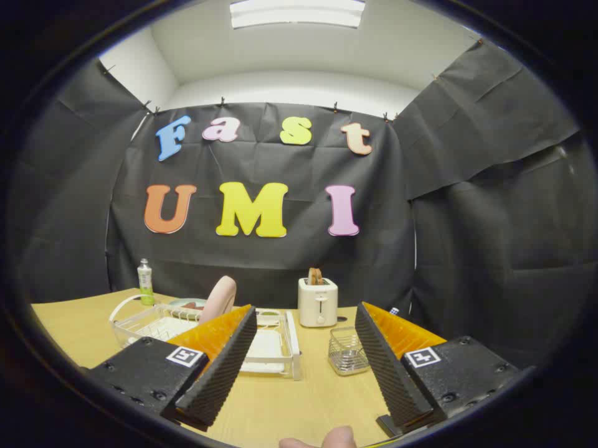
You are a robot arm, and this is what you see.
[request] How far is it from the dish rack seen at x=273, y=345 over to the spot at pixel x=320, y=105?
[reply] About 1.624 metres
[request] Point to the toaster, then give the depth in m.
[reply] x=317, y=302, 0.576 metres
